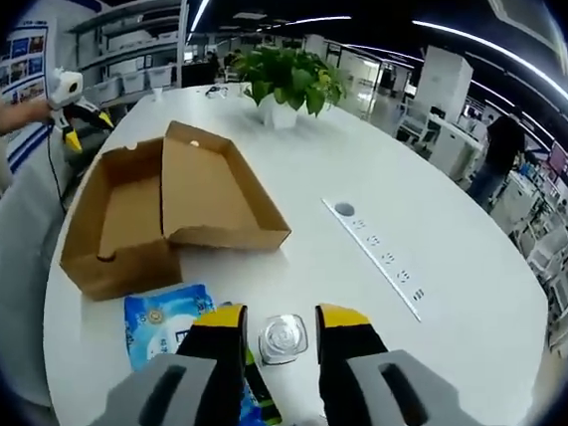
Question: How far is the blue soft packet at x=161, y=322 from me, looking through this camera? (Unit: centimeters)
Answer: 16.7 cm

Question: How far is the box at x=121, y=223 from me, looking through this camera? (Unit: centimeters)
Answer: 29.7 cm

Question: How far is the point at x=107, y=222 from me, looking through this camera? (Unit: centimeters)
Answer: 29.1 cm

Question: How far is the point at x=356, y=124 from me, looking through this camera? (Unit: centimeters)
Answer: 86.6 cm

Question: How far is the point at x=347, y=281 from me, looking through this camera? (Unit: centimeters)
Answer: 28.0 cm

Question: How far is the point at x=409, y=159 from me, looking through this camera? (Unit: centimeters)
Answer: 66.8 cm

